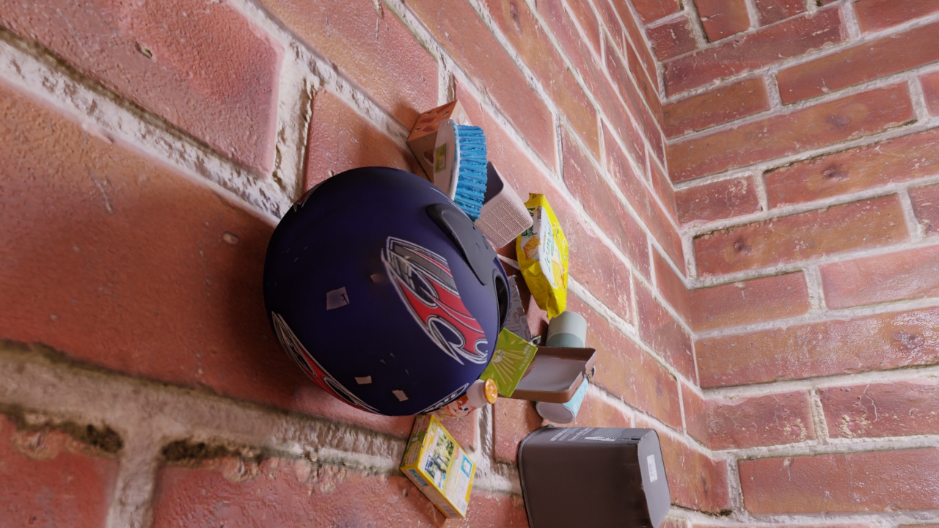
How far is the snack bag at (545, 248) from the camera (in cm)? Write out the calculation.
Edge pixels: (543, 194), (547, 317)
Physical span: about 25.8 cm
Span in the image = sqrt((547 - 543)^2 + (317 - 194)^2) = 123 px
Focal length: about 670 px
Depth = focal length * physical span / span in the image = 670 * 25.8 / 123 = 140.5 cm
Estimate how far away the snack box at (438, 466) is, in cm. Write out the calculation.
Edge pixels: (420, 415), (463, 518)
Physical span: about 15.9 cm
Span in the image = sqrt((463 - 420)^2 + (518 - 415)^2) = 112 px
Depth = focal length * physical span / span in the image = 670 * 15.9 / 112 = 95.1 cm
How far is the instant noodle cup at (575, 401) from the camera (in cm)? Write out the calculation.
Edge pixels: (536, 412), (594, 370)
Physical span: about 14.2 cm
Span in the image = sqrt((594 - 536)^2 + (412 - 370)^2) = 72 px
Depth = focal length * physical span / span in the image = 670 * 14.2 / 72 = 132.1 cm
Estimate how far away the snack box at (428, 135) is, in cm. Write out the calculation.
Edge pixels: (458, 100), (417, 161)
Physical span: about 12.3 cm
Span in the image = sqrt((458 - 417)^2 + (161 - 100)^2) = 73 px
Depth = focal length * physical span / span in the image = 670 * 12.3 / 73 = 112.9 cm
